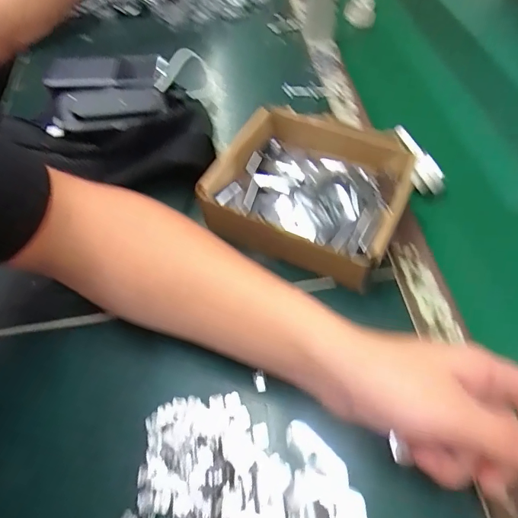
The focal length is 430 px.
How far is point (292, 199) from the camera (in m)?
0.383
